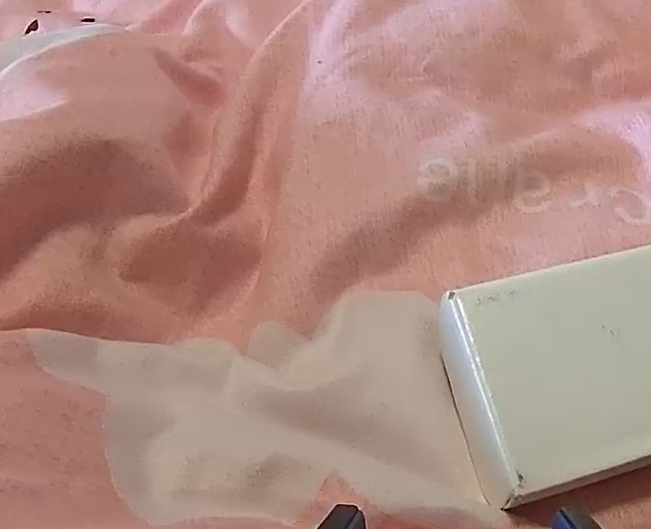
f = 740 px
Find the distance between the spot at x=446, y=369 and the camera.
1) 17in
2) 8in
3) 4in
2)

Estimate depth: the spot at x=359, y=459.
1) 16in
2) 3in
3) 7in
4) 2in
3)

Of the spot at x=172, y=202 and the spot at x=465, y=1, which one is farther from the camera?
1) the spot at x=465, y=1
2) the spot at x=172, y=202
1)

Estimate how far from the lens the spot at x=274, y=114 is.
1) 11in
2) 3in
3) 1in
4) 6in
1)

